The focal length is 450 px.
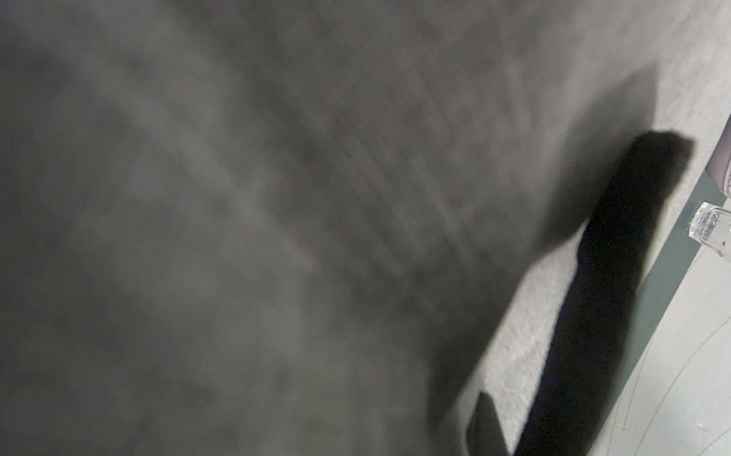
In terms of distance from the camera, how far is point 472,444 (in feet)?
0.29

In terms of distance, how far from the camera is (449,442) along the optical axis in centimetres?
9.3

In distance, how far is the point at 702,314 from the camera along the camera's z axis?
0.63 meters

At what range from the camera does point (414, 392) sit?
0.09m

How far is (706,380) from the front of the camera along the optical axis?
61.0cm

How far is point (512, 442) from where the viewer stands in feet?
0.46
